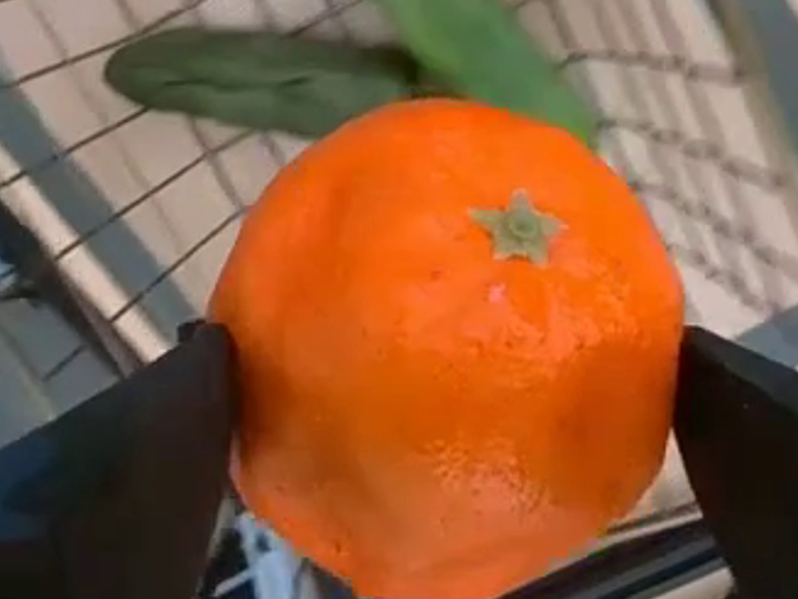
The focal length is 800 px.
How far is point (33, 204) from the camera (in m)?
0.358
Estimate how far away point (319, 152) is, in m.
0.107
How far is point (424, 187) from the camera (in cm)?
9.7
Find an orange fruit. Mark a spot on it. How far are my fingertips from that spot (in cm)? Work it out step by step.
Where the fingertips would meet: pixel (465, 358), depth ~ 10.9 cm
Orange fruit: pixel (454, 326), depth ~ 9.1 cm
Ahead = object depth - fingertip depth = 9.1 - 10.9 = -1.8 cm
Right of the fingertips ~ -0.3 cm
Down from the fingertips ~ -0.7 cm
Total distance = sqrt(ahead**2 + right**2 + down**2) = sqrt((-1.8)**2 + (-0.3)**2 + (-0.7)**2) = 2.0 cm
